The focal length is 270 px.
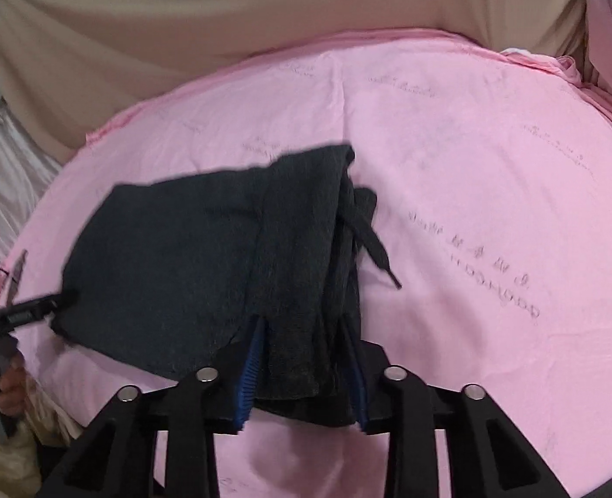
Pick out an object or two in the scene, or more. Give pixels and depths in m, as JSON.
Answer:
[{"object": "black drawstring", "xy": [373, 249], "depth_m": 0.150}, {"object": "pants", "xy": [179, 277], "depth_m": 0.166}, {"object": "sheet", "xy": [497, 225], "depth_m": 0.155}]

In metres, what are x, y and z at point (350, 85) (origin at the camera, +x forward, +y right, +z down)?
(0.317, 0.061, -0.220)

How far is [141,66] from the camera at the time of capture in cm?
45.5

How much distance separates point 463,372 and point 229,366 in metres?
0.115

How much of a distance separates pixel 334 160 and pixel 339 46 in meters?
0.421

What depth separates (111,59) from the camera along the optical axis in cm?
41.1

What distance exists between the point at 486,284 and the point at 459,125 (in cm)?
17.9

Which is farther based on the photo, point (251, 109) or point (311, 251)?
point (251, 109)

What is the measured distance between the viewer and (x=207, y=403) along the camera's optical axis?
0.209 feet

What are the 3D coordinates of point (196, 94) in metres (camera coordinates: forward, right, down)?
(0.494, -0.238, -0.341)

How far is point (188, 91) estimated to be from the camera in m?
0.520

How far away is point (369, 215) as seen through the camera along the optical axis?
0.570 feet

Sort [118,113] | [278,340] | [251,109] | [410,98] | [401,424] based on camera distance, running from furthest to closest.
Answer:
[118,113]
[251,109]
[410,98]
[278,340]
[401,424]

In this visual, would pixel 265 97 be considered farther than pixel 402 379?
Yes

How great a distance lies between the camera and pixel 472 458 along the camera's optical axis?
4.2cm

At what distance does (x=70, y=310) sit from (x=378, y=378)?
26.1 centimetres

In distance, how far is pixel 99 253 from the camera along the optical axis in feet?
0.669

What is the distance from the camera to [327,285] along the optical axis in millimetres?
127
